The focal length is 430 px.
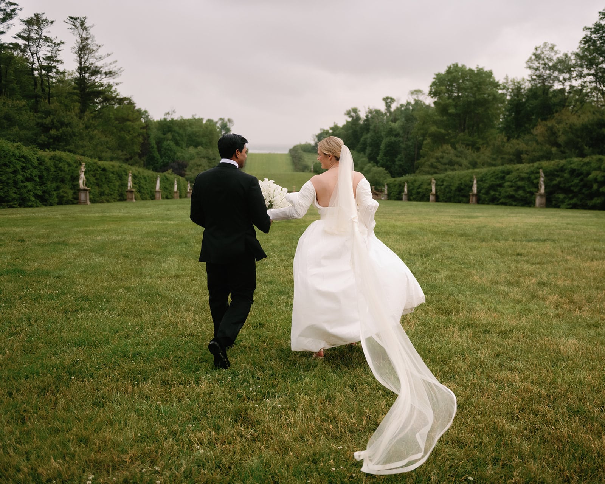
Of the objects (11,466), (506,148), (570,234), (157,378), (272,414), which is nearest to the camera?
(11,466)

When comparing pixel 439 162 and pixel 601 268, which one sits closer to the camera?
pixel 601 268

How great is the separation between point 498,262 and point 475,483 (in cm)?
760

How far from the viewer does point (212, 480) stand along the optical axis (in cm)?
251

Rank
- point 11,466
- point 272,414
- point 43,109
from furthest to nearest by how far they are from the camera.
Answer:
point 43,109, point 272,414, point 11,466

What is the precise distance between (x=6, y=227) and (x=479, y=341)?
14.9 meters

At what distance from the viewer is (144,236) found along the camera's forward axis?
12.6 meters

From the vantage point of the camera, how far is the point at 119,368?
4.05 meters

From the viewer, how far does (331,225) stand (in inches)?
169

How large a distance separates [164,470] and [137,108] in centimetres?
7968

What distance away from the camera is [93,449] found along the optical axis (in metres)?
2.75

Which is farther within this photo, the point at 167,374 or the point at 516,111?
the point at 516,111

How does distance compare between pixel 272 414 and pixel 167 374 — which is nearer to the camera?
pixel 272 414

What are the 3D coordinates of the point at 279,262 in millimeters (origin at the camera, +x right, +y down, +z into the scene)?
(-507, 457, 9445)

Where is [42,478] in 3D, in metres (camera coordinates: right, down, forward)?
(-1.51, 1.37, 2.47)

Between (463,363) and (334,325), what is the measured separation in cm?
137

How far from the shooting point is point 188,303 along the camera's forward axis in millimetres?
6277

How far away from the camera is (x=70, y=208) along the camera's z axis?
2339cm

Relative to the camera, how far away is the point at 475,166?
53.9 metres

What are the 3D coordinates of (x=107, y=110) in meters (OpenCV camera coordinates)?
(-24.33, -16.32, 53.06)

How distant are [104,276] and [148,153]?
76670mm

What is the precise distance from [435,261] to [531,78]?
5582 cm

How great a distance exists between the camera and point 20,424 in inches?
119
